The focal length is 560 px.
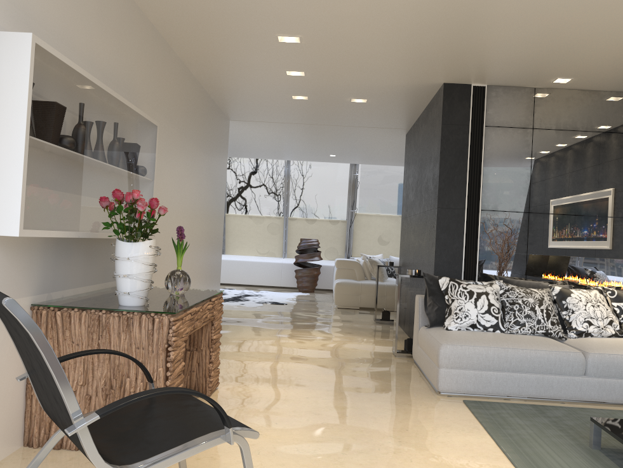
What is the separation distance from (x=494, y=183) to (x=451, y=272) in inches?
40.5

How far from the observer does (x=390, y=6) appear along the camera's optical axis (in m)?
4.08

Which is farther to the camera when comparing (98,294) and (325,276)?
(325,276)

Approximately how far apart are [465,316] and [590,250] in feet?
6.00

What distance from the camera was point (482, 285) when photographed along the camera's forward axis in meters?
5.16

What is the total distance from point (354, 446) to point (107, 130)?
2393 mm

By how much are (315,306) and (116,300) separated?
7078mm

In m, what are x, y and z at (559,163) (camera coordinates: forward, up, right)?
(5.83, 0.74, 2.57)

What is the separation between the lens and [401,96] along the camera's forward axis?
6.50 m

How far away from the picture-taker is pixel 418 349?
543 cm

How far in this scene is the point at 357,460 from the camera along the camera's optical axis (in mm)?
3047

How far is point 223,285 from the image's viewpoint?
13.5m

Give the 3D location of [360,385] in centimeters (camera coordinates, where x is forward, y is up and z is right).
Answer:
(467, -125, 40)

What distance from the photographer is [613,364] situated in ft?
14.5

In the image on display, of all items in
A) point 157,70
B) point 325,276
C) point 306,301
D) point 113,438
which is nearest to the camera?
point 113,438

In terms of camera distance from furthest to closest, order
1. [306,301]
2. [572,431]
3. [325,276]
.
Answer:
[325,276], [306,301], [572,431]

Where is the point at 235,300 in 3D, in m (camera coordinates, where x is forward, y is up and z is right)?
(10.38, -1.22, -1.39)

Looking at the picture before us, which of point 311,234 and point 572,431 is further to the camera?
point 311,234

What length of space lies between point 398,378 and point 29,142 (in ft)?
11.8

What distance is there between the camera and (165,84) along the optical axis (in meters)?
5.13

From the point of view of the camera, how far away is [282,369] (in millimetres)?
5087

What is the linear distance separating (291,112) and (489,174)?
295cm

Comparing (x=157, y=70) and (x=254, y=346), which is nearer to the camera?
(x=157, y=70)
